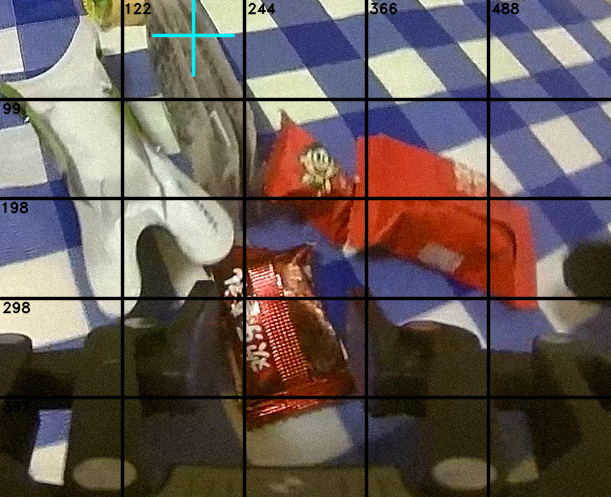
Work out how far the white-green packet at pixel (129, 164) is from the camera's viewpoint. 0.168 m.
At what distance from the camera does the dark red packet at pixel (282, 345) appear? 0.157 m.
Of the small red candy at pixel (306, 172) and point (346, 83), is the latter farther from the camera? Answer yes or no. Yes.
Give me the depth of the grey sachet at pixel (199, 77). 0.170 m.
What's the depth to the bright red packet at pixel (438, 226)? 0.186 m.
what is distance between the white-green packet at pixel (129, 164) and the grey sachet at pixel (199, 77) 0.032 m.
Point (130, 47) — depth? 0.228 m.
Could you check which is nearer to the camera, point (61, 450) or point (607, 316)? Point (61, 450).
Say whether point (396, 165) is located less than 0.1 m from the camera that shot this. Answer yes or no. No.
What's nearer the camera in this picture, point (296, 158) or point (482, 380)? Point (482, 380).
